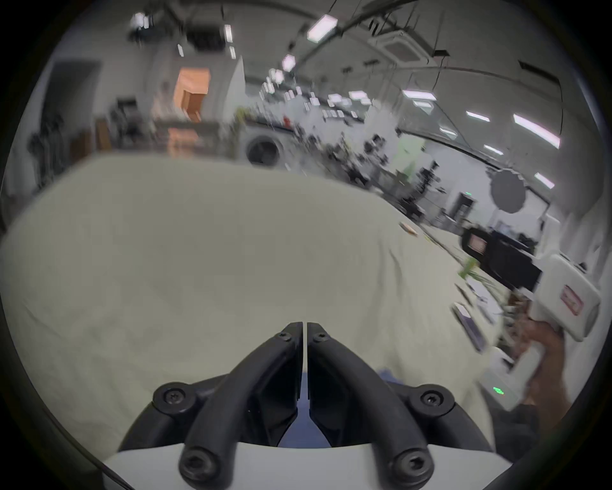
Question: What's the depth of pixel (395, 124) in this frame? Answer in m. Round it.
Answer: 5.63 m

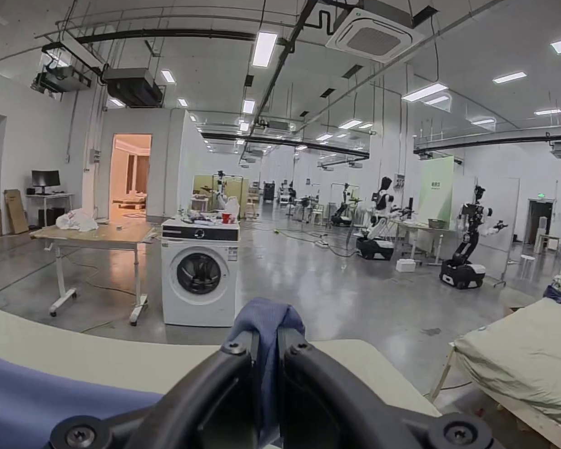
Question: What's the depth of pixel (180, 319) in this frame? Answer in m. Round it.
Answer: 1.86 m

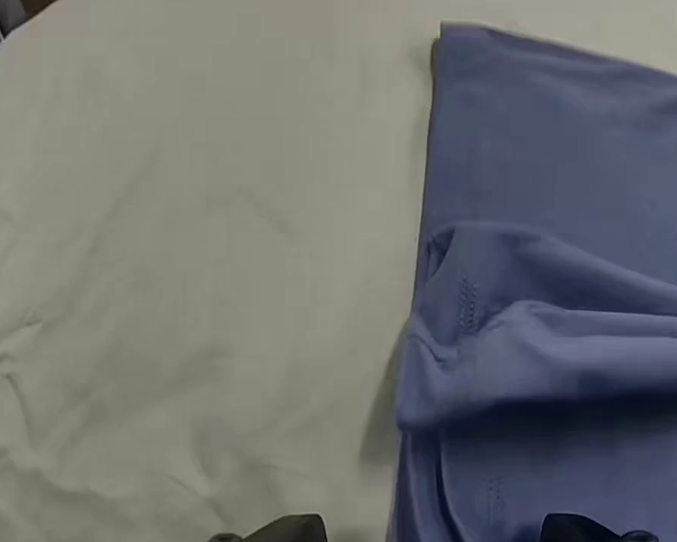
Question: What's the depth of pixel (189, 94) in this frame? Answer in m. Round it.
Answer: 0.24 m

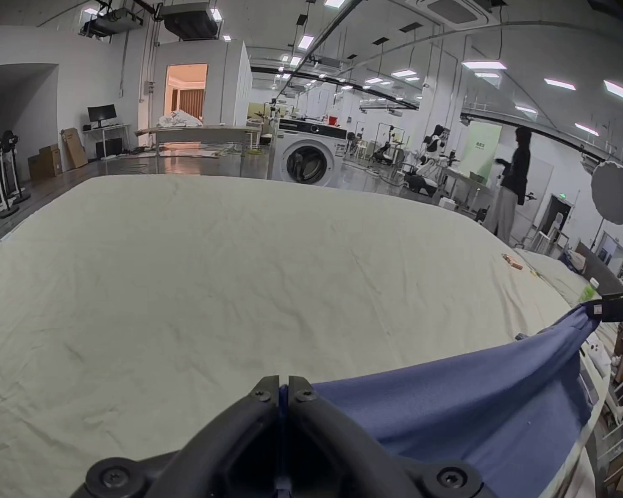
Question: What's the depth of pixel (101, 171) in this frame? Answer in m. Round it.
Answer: 2.90 m

